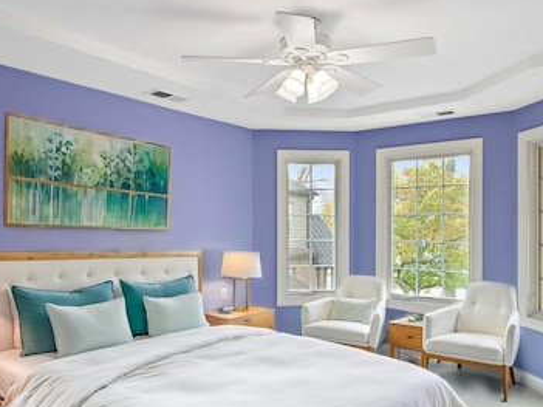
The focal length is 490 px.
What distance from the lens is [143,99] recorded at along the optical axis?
4206 mm

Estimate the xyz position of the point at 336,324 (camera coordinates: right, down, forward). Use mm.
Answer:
(615, 1146, 4588)

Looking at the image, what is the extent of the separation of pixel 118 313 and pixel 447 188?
353cm

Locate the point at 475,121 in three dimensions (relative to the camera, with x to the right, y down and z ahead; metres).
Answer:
(2.00, -0.79, 4.88)

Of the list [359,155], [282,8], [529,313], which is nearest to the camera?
[282,8]

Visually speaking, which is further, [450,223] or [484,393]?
[450,223]

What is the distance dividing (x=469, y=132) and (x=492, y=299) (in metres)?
1.65

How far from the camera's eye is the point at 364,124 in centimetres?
520

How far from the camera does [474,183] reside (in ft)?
16.0

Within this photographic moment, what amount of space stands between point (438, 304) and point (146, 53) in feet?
12.0

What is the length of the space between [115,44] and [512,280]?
3.92m

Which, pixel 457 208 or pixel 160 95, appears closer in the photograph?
pixel 160 95

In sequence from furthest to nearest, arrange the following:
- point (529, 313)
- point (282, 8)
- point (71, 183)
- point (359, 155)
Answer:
point (359, 155) > point (529, 313) > point (71, 183) > point (282, 8)

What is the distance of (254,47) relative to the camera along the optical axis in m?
3.37

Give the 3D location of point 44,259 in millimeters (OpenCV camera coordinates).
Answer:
(-1591, 395, 3431)

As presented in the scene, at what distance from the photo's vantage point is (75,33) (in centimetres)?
312

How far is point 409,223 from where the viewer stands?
533cm

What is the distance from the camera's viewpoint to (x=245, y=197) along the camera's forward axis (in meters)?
5.19

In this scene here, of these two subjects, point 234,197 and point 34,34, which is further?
point 234,197

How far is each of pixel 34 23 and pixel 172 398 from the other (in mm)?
2268

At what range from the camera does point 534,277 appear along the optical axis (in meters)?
4.41

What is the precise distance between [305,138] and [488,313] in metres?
2.56

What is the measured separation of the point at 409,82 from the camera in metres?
4.09
